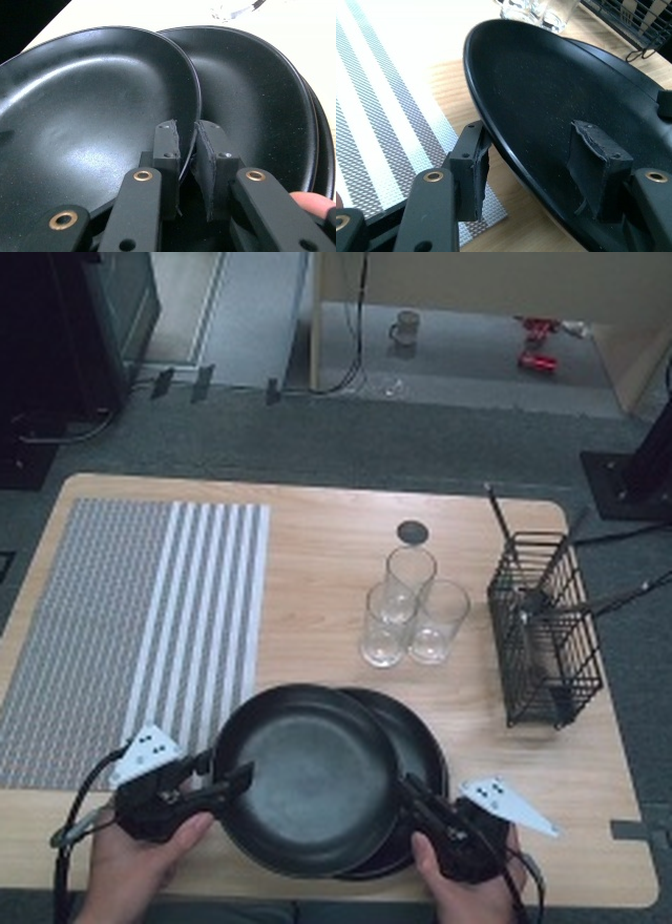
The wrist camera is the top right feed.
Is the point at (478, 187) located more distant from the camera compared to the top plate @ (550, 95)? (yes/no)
no
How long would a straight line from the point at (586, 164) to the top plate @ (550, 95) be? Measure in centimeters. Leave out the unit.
10.1
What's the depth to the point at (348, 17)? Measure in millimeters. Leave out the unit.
209
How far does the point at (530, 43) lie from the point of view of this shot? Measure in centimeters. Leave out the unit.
19.1
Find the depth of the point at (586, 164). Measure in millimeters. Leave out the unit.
84
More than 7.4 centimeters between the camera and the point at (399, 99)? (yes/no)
yes
